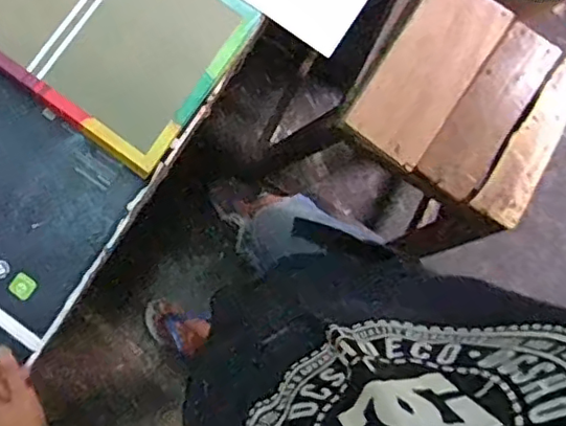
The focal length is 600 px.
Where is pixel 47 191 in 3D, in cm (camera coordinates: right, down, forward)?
(-29.6, -2.7, 71.5)

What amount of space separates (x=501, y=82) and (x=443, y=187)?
0.206 meters

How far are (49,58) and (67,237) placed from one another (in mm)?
227

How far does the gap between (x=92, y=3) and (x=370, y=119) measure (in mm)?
471

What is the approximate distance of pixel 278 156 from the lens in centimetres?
163.8

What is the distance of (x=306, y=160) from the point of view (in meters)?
1.651

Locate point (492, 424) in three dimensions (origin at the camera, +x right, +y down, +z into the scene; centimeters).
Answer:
(9.6, 9.8, 33.9)

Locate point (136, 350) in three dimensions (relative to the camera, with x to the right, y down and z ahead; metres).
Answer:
(-0.370, 0.325, 1.505)

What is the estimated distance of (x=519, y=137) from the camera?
1037mm

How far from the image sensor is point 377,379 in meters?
0.388

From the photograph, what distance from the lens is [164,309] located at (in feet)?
4.978

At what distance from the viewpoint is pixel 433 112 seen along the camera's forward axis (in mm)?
997

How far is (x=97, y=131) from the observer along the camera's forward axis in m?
0.670

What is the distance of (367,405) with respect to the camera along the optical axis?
37.1 cm

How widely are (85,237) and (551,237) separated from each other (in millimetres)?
1456

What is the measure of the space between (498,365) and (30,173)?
559mm

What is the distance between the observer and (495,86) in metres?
1.026
